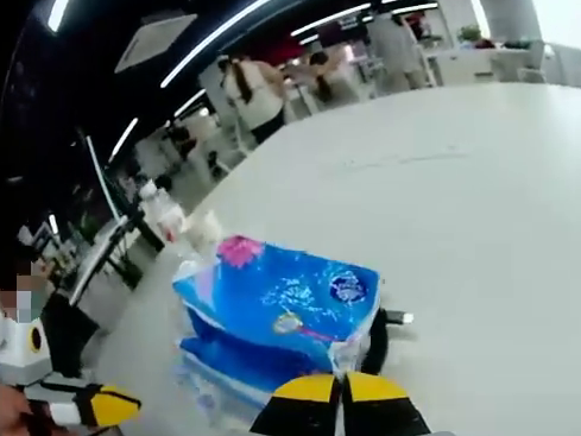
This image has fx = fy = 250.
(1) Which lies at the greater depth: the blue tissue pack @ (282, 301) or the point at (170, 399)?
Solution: The point at (170, 399), I'd say.
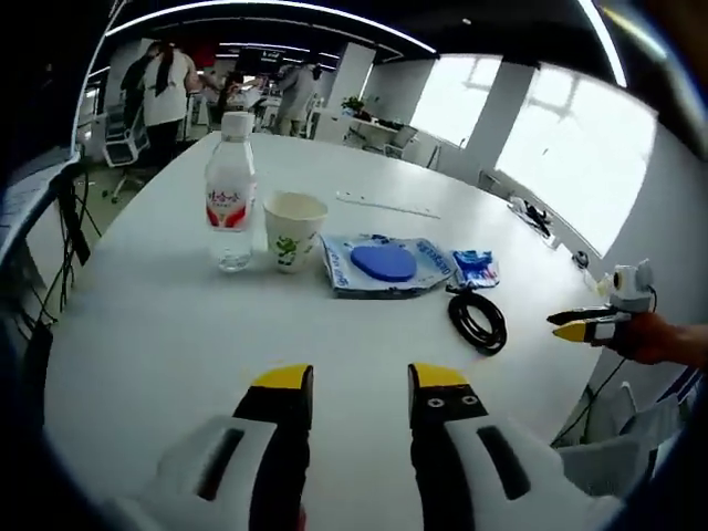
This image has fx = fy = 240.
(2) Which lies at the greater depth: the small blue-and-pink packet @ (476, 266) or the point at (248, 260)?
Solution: The small blue-and-pink packet @ (476, 266), I'd say.
